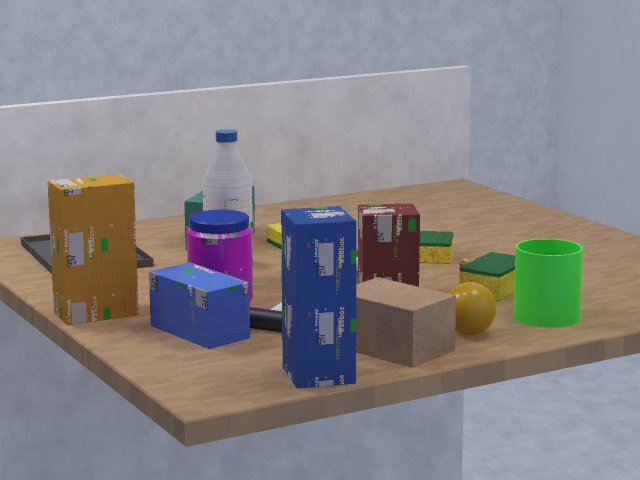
Check: the surface at [124, 289] nearer than 2.9 m to camera?
Yes.
Check: the mug seen at [548, 282] nearer than 1 m to camera?
No.
Check: the sponge seen at [491, 273] nearer than 1 m to camera?
No.
Check: the box seen at [319, 296] nearer than 1.4 m to camera?
No.
Check: the surface at [382, 231] nearer than 3 m to camera?
Yes.
Check: the surface at [623, 313] nearer than 4.7 m to camera?
Yes.
Depth to the surface at [485, 277], please.
2.11 m.
Say which is nearer to the lens: the surface at [362, 245] or the surface at [288, 261].
The surface at [288, 261].
